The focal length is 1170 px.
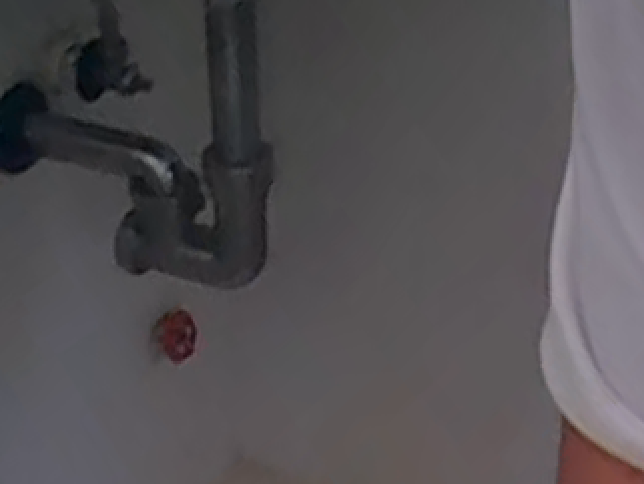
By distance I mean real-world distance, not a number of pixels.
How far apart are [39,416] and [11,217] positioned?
24.6cm

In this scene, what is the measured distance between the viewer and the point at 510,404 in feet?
4.221

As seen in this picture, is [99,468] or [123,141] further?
[99,468]

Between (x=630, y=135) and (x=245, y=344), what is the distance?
35.08 inches

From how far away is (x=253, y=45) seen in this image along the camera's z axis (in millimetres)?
723

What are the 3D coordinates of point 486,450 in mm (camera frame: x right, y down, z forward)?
(180, 228, 1289)

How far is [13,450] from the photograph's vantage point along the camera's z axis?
38.16 inches

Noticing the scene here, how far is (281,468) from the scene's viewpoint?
123.7cm

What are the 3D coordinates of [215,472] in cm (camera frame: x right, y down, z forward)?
(-10.9, 23.8, 119.4)

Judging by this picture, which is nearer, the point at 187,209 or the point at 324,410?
the point at 187,209

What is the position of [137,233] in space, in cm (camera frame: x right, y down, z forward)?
(-13.2, -0.6, 83.1)

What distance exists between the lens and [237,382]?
1.169 meters

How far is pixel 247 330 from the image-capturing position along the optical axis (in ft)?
3.753

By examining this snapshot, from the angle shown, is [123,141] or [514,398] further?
[514,398]

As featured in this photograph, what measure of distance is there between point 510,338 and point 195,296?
1.346 feet

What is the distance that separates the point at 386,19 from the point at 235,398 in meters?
0.472

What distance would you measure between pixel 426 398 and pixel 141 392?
1.177 ft

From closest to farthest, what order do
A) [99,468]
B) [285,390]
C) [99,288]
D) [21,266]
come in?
1. [21,266]
2. [99,288]
3. [99,468]
4. [285,390]

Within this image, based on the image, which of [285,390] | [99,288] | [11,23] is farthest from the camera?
[285,390]

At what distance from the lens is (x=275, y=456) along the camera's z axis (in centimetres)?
123.5

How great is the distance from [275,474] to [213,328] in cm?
21.6

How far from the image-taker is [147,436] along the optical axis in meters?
1.107

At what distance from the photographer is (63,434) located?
39.84 inches
